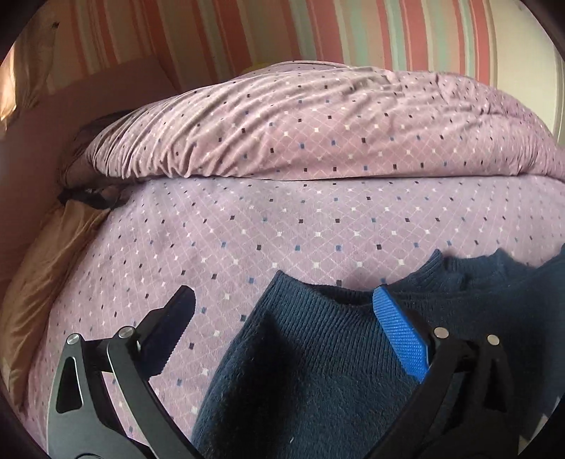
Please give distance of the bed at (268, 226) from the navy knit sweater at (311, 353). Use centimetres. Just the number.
19.3
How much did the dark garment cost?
The photo can't tell us its price.
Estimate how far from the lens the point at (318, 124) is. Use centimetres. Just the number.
33.6
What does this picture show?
A gripper with black jaws is over a dark knitted garment lying on a pale pink patterned bed, with a rolled or folded section of matching fabric behind it and striped fabric in the background.
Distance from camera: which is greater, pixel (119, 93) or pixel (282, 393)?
pixel (119, 93)
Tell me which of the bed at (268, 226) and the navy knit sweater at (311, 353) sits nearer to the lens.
navy knit sweater
